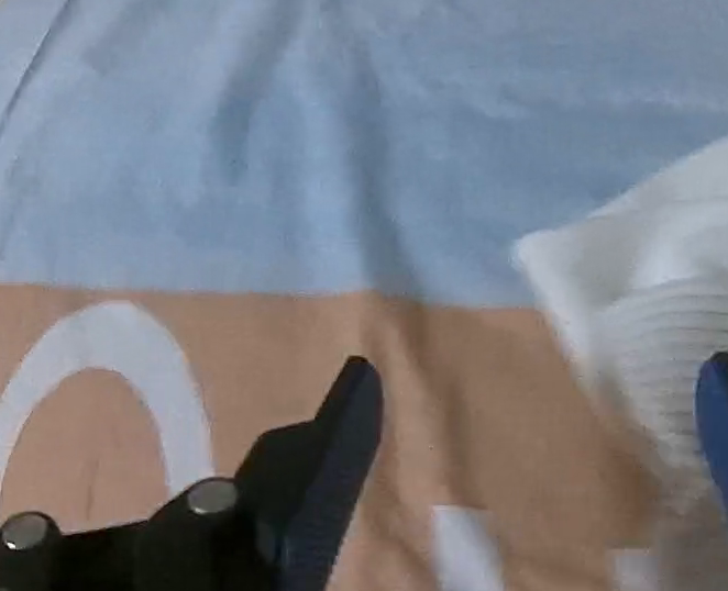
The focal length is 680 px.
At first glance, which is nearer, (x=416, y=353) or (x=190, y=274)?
(x=416, y=353)

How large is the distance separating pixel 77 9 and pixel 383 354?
0.878 feet

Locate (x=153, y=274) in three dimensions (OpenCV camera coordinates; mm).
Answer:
(-77, -6, 237)

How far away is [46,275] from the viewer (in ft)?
0.81

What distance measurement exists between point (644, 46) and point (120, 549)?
260 mm

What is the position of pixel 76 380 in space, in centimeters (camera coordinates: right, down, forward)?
(-10.1, 3.2, 22.1)

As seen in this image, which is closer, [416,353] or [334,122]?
[416,353]

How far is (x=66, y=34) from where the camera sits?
1.048 feet

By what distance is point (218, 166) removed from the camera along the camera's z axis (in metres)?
0.26

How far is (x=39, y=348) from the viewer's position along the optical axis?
0.756 ft

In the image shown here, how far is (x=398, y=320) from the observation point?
0.21 metres

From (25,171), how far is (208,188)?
0.329 ft

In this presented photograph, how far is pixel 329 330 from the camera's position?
0.695 ft

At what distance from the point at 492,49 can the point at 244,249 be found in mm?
129

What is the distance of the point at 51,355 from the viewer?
22.8cm

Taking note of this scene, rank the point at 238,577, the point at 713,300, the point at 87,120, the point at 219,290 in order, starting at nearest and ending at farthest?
the point at 238,577
the point at 713,300
the point at 219,290
the point at 87,120

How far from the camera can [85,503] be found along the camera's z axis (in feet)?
0.65
